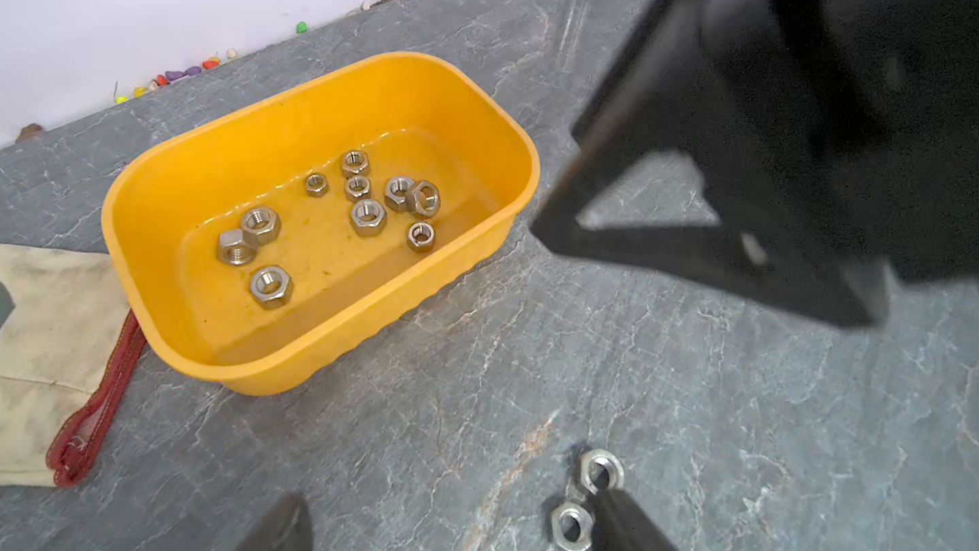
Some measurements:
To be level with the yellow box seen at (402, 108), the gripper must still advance 322 mm.
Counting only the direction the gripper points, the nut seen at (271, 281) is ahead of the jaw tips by 204 mm.
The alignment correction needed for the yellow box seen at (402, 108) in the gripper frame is 36 mm to the left and 18 mm up.
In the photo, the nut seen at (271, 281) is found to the left of the gripper.
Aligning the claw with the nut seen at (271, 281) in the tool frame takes 117 mm to the left and 66 mm down.
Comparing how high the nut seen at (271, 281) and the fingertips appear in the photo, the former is higher.
